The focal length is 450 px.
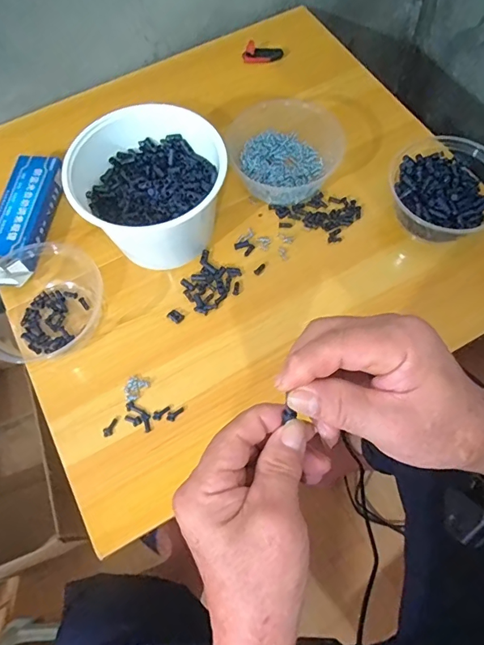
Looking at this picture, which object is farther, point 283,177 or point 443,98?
point 443,98

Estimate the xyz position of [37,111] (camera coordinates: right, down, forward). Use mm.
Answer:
(-296, -306, 652)

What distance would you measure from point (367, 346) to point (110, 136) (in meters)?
0.417

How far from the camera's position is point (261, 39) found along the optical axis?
0.676 m

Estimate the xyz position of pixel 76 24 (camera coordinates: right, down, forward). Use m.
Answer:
(-0.215, -0.388, 0.588)

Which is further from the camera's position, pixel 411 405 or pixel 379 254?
pixel 379 254

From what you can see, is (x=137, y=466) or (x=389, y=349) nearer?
(x=389, y=349)

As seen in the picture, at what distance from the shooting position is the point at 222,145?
468mm

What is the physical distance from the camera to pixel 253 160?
0.573 metres

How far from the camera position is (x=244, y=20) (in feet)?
2.308

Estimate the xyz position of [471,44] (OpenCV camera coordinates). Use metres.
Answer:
(0.404, -0.490, 0.795)

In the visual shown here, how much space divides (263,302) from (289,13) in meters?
0.478

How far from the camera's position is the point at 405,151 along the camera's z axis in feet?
1.722

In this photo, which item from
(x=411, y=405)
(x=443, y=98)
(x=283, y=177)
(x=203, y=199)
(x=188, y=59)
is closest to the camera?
(x=411, y=405)

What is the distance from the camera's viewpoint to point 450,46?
2.737ft

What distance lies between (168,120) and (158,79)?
0.615ft

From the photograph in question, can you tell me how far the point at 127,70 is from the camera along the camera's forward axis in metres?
0.669

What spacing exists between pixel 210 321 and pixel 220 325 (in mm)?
12

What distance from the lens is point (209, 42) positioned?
68.4 cm

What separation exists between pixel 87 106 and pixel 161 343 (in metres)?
0.385

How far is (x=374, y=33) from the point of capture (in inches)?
32.74

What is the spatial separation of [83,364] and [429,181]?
1.428 feet

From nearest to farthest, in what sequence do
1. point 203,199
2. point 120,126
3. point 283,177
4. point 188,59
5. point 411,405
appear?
1. point 411,405
2. point 203,199
3. point 120,126
4. point 283,177
5. point 188,59
